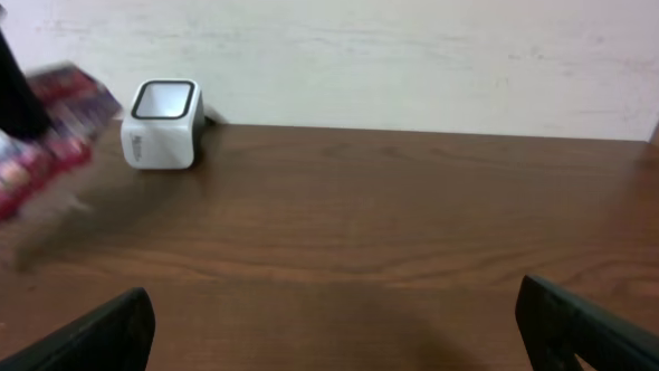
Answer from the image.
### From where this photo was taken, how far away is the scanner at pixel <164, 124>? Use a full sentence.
Seen from the camera, the scanner at pixel <164, 124> lies at a depth of 0.448 meters.

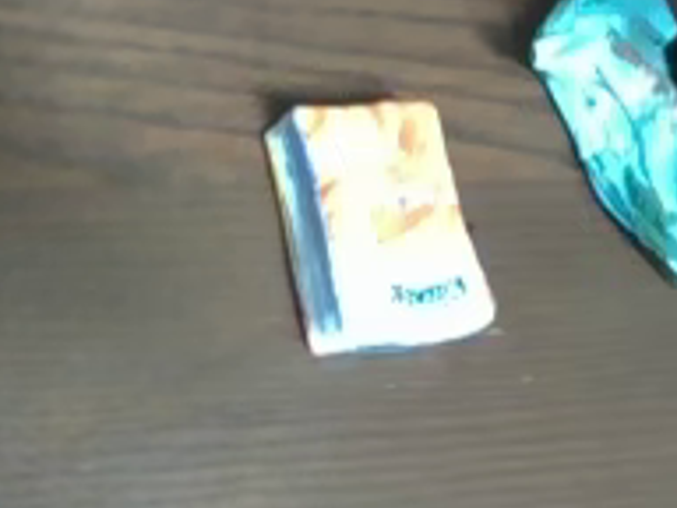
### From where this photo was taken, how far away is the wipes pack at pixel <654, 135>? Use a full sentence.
Seen from the camera, the wipes pack at pixel <654, 135> lies at a depth of 0.411 meters.

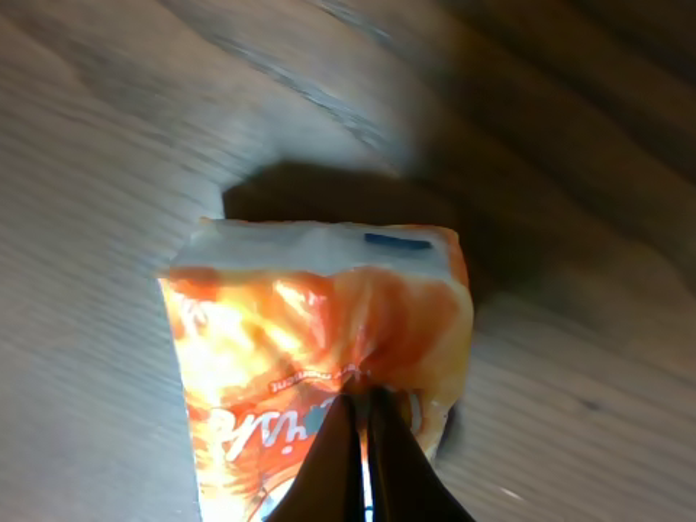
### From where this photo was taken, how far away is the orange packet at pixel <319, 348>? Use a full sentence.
Seen from the camera, the orange packet at pixel <319, 348> lies at a depth of 0.085 meters.

